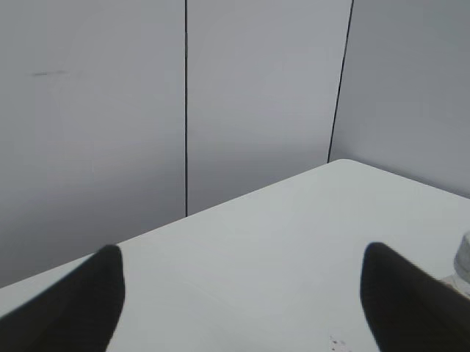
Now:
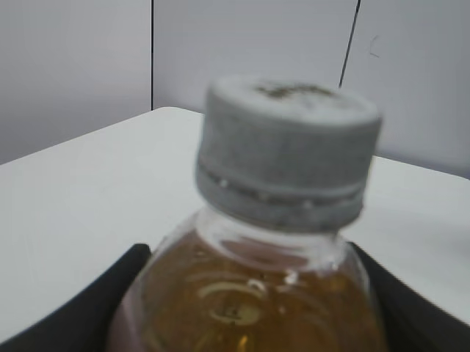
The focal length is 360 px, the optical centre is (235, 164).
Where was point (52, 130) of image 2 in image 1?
[256, 172]
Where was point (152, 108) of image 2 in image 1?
[328, 161]
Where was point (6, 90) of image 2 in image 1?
[235, 144]
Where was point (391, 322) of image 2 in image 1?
on the gripper
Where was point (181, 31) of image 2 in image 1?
[364, 99]
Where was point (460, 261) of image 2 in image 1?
out of view
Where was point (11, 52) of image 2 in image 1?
[242, 119]
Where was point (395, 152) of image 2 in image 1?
out of view
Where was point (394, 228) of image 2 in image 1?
out of view
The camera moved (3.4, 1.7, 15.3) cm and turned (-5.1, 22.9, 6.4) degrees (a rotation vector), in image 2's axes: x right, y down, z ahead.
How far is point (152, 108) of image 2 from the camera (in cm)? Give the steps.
Same point in image 1: (328, 161)
Lens distortion: small
With the camera's turn undone = (328, 161) rotated by (5.1, -22.9, -6.4) degrees = (179, 127)
Disparity in x = 179 - 152 = 27 px
Pixels from centre = 179 - 235 = -56 px
Depth = (focal length * move right - pixels from centre * move ahead) / disparity = (360 * 3.4 - (-56) * 15.3) / 27 = (1224 - (-856.8)) / 27 = 2080.8 / 27 = 77.1 cm
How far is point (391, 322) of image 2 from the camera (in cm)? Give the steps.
Same point in image 1: it moves with the camera, so can't triangulate
Depth by eye ~ 7.8 cm
